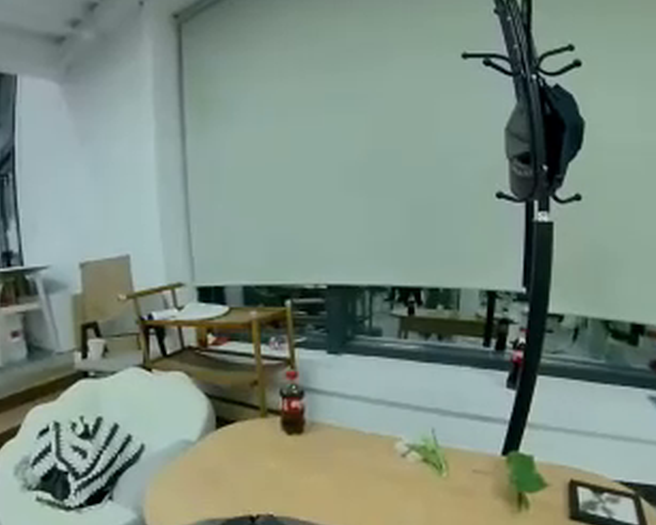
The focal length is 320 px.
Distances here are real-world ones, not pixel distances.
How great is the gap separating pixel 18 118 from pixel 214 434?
3703 millimetres

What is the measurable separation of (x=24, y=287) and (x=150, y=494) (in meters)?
2.67

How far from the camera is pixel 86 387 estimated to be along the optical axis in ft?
3.32

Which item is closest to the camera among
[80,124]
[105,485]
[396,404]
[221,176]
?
[105,485]

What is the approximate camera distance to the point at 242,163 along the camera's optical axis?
161.1cm

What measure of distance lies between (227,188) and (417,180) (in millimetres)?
923

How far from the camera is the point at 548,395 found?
1065mm

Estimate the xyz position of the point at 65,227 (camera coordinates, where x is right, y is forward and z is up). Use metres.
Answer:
(-1.943, 2.008, 0.387)

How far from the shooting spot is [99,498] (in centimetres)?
58.1

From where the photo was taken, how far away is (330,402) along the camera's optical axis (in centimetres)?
127.3

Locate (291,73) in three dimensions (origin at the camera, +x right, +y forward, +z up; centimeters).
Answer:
(-13.8, 148.5, 88.9)

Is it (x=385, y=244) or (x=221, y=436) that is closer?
(x=221, y=436)

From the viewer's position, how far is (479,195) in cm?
123.2

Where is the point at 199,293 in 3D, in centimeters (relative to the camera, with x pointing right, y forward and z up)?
(-77.1, 185.5, -16.5)

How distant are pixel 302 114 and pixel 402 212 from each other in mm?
632

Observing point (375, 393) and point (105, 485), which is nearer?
point (105, 485)

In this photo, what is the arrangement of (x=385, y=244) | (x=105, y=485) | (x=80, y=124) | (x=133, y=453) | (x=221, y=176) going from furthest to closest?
(x=80, y=124), (x=221, y=176), (x=385, y=244), (x=133, y=453), (x=105, y=485)

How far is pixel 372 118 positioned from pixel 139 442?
153.1 cm

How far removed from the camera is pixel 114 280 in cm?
177.2

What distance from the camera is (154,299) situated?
1565 mm

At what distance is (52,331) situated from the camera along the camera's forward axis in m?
1.85

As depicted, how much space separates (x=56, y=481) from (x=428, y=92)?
1.89m
